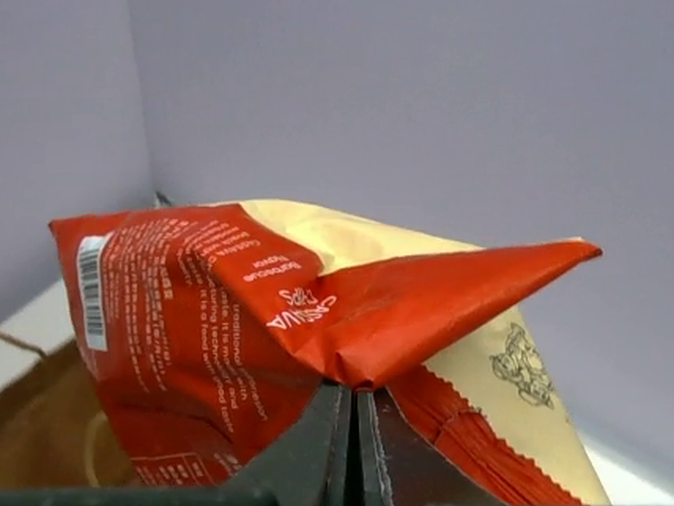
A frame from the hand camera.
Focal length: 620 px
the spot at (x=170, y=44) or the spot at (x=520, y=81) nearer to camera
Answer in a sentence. Of the spot at (x=520, y=81) and the spot at (x=170, y=44), the one nearer the lens is the spot at (x=520, y=81).
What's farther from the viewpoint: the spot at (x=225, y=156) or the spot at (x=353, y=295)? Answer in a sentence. Of the two, the spot at (x=225, y=156) and the spot at (x=353, y=295), the farther is the spot at (x=225, y=156).
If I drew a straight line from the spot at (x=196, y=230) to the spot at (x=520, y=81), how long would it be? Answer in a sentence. The real-world distance between the spot at (x=196, y=230) and the spot at (x=520, y=81) is approximately 46.0 cm.
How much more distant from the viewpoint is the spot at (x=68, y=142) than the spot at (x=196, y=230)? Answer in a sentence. The difference in camera distance, the spot at (x=68, y=142) minus the spot at (x=196, y=230), is 62.3 cm.
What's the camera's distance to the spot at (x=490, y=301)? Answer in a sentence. From the look of it, the spot at (x=490, y=301) is 14.4 cm from the camera.
